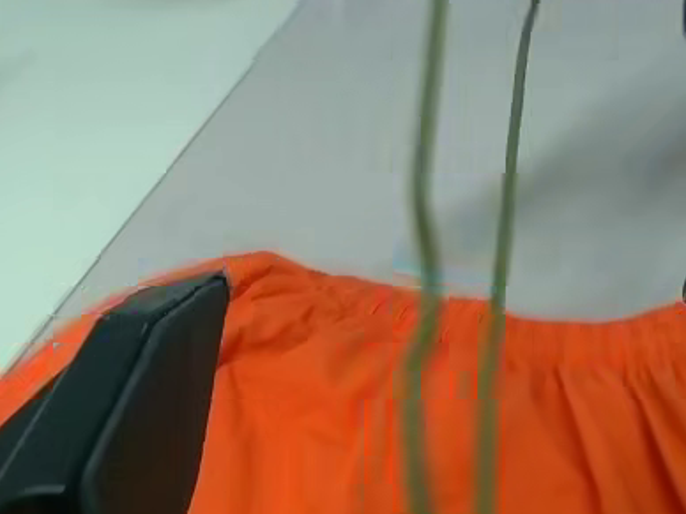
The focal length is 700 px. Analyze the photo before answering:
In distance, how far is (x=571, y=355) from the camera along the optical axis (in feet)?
1.010

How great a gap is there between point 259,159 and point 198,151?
0.050m

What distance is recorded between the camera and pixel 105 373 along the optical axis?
2.88 inches

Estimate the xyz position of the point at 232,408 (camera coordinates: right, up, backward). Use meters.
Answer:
(-0.048, -0.067, -0.312)

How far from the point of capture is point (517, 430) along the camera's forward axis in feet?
0.908

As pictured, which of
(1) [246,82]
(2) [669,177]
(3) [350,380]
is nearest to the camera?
(3) [350,380]

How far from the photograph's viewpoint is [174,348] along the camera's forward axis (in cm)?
8.2

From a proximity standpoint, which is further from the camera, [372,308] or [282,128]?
[282,128]

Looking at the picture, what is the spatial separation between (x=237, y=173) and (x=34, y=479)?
1.418 ft

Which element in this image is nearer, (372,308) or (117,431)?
(117,431)

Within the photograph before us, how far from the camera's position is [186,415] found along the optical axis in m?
0.086

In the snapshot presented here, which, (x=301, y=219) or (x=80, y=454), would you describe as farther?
(x=301, y=219)

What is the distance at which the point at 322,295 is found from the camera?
35.0 cm

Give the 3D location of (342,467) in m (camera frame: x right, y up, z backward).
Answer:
(0.000, -0.084, -0.280)

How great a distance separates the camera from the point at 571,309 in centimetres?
34.7

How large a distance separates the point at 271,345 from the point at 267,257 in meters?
0.051

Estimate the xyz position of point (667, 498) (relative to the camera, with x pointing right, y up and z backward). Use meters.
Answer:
(0.119, -0.089, -0.247)

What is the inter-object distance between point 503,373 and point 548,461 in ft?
0.151

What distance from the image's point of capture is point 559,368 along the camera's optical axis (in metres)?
0.299

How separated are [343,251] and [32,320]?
0.176 m

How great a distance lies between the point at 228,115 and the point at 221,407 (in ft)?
0.978

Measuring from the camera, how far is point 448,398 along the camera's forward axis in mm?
293

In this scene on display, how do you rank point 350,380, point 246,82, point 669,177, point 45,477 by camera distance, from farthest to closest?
point 246,82 → point 669,177 → point 350,380 → point 45,477
